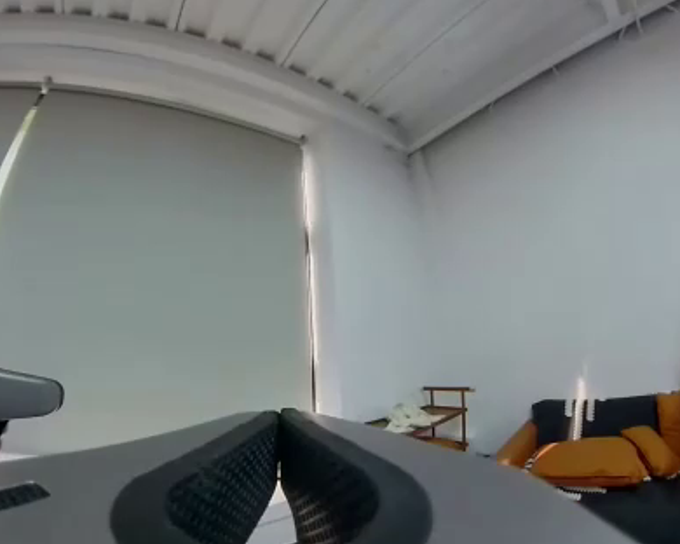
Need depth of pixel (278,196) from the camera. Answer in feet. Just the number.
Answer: 5.7
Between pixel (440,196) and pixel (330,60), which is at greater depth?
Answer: pixel (440,196)
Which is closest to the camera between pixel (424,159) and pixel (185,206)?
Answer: pixel (185,206)
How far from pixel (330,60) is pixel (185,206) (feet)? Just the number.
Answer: 4.9
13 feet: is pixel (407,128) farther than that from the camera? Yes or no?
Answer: No.
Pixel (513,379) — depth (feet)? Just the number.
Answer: 5.8
